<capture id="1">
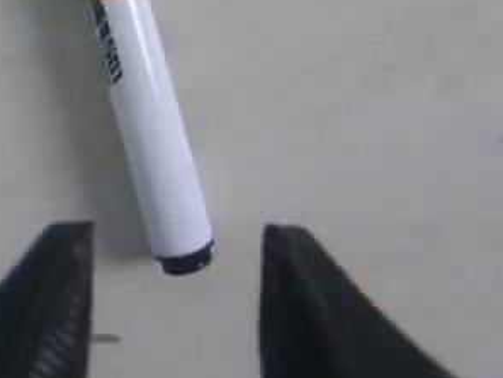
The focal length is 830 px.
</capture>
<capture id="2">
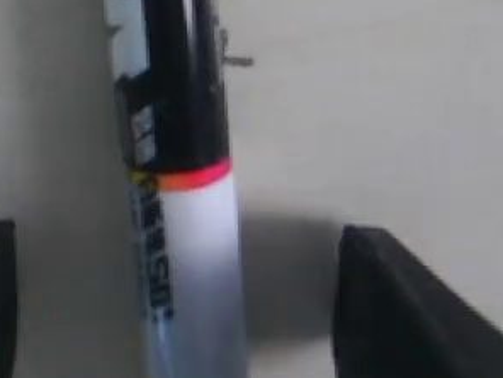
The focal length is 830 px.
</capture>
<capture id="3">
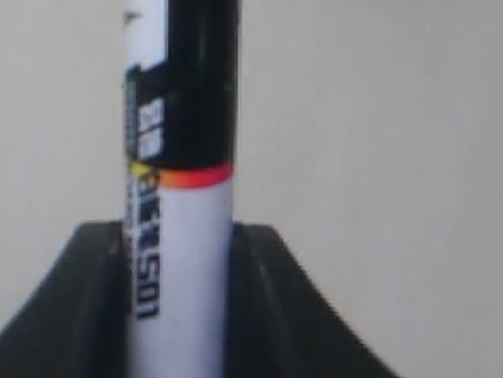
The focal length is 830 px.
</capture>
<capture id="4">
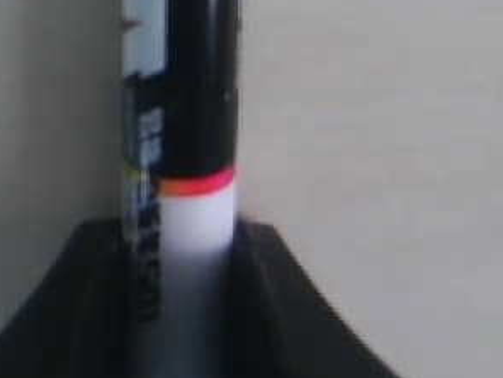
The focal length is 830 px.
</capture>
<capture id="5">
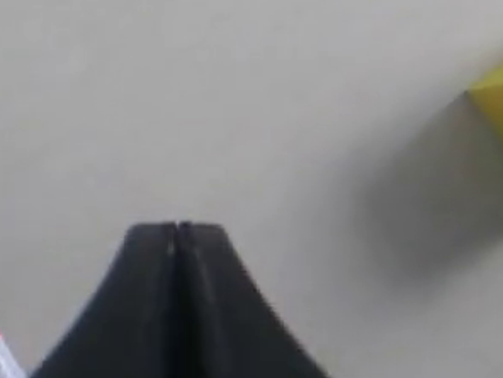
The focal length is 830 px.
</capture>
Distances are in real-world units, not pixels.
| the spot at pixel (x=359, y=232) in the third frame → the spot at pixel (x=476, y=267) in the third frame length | 0.032 meters |
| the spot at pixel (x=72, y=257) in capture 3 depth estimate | 0.103 meters |
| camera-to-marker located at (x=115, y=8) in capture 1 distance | 0.182 meters |
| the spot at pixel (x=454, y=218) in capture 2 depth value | 0.129 meters |
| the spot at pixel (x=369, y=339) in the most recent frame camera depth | 0.337 meters |
